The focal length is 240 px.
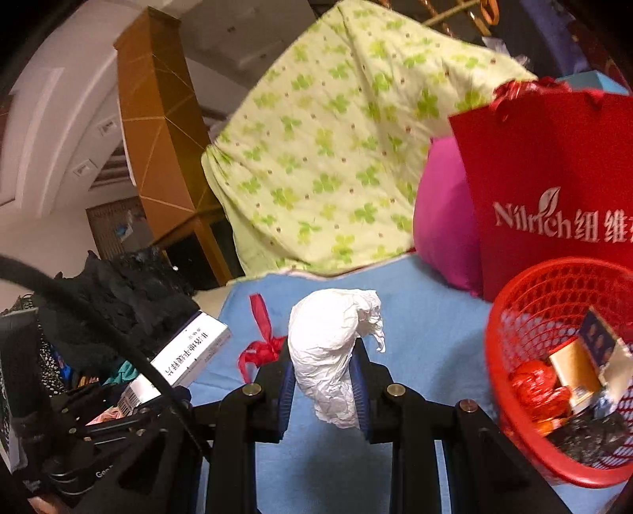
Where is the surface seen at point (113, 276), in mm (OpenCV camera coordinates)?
(-727, 5, 615)

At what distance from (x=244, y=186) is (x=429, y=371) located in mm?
1107

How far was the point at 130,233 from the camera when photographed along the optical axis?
3.023 m

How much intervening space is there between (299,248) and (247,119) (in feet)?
2.518

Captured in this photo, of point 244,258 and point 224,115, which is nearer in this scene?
point 244,258

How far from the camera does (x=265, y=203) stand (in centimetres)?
107.0

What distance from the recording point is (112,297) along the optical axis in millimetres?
572

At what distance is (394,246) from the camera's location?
2.856ft

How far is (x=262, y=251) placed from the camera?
3.884 ft

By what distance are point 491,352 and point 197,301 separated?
1.092 m

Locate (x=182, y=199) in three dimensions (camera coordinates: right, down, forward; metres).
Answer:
(-0.673, -0.372, 1.006)

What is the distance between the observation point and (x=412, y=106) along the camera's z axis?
611mm

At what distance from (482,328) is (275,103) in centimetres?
125.1

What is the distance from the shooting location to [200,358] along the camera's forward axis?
1.802 ft

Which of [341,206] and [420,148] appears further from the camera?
[341,206]

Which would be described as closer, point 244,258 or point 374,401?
point 374,401

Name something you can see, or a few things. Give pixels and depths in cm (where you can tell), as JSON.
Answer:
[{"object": "crumpled white tissue", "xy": [332, 348], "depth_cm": 10.0}, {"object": "red paper bag", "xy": [554, 178]}, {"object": "medicine box", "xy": [185, 356]}, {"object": "basket", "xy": [494, 356], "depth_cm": 13.0}]

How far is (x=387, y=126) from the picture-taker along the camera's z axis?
30.29 inches
